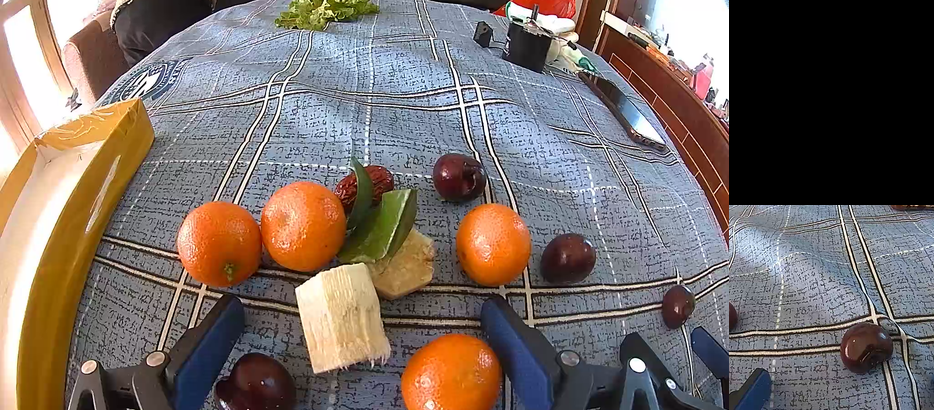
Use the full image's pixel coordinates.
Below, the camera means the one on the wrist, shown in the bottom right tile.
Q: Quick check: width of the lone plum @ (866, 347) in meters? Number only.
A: 0.029
